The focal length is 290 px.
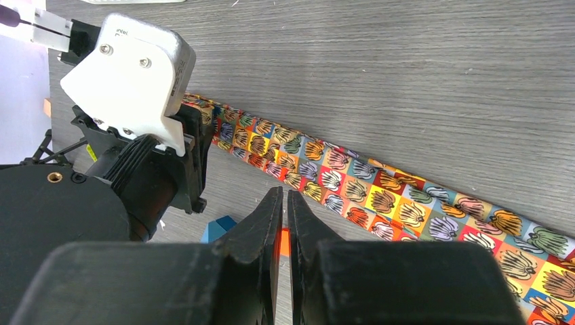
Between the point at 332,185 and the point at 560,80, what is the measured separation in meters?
0.165

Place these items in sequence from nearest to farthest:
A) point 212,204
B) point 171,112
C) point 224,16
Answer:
point 171,112 < point 224,16 < point 212,204

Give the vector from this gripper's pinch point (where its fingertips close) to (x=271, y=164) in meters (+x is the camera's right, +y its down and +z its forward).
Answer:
(-0.014, -0.016, 0.137)

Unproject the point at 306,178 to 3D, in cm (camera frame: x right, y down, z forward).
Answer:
(1.6, 1.4, 27.0)

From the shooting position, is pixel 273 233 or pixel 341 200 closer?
pixel 273 233

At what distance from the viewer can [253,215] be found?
0.343 feet

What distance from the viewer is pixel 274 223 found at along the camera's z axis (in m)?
0.098

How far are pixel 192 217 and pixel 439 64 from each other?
1.014 ft

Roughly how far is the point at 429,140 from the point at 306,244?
0.178 m

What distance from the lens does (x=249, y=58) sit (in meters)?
0.292

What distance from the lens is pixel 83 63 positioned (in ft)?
0.466

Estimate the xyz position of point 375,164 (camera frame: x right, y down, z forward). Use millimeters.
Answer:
(70, 1, 237)

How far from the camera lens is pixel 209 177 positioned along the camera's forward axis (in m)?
0.340

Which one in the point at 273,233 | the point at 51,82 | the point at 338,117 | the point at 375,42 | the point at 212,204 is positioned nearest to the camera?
the point at 273,233

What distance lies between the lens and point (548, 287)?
0.599 feet

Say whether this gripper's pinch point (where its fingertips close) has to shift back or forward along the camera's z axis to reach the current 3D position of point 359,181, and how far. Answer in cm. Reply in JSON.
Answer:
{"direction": "forward", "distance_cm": 9.0}

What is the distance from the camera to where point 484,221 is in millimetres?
205

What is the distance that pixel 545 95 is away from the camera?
18.2 centimetres

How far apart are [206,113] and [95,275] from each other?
0.286 meters

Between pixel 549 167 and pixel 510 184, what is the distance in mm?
23

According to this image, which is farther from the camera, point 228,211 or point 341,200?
point 228,211

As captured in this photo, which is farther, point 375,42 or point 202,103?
point 202,103

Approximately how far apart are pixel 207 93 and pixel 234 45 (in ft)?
0.201

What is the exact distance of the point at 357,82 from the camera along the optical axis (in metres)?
0.242

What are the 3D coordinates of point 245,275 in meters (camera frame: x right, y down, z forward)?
(-0.007, 0.017, 0.045)

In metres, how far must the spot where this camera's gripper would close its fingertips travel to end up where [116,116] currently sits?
0.109

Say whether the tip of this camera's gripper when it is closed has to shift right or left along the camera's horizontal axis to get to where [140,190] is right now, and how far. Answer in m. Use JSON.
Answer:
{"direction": "left", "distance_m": 0.091}
